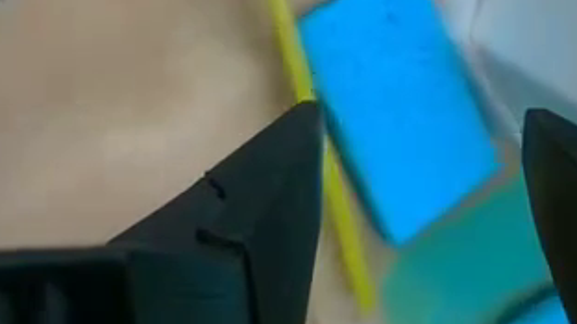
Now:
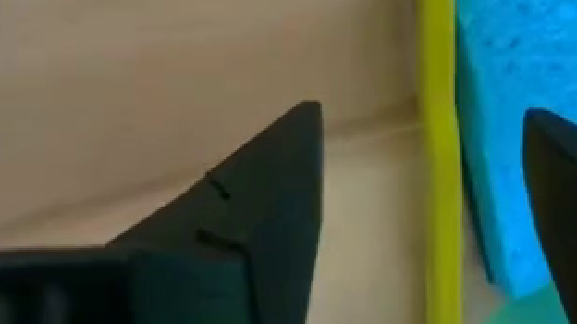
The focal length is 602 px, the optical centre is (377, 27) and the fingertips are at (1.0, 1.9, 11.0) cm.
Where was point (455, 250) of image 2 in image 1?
[352, 224]
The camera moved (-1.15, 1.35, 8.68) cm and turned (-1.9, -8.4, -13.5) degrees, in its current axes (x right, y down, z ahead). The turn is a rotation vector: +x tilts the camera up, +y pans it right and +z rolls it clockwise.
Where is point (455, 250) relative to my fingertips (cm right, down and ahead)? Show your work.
Same point in image 1: (352, 224)
Lens distortion: small
Corrected for the turn = (352, 224) rotated by (1.9, 8.4, 13.5) degrees = (397, 201)
Parallax in x = 397 - 455 = -58 px
Pixels from centre = 397 - 377 = 20 px
Depth = (focal length * move right - pixels from centre * move ahead) / parallax = (602 * (-1.15) - 20 * 8.68) / (-58) = (-692.3 - 173.6) / (-58) = -865.9 / (-58) = 14.9 cm
Right of the camera = (x - centre x) * depth / focal length = (455 - 377) * 14.9 / 602 = 1.9 cm
Down from the camera = (y - centre y) * depth / focal length = (250 - 27) * 14.9 / 602 = 5.5 cm
Offset = (right, down, depth) - fingertips = (1.9, 5.5, 14.9) - (1.0, 1.9, 11.0) = (0.9, 3.6, 3.9) cm
Would closing now pinch that exact spot? no
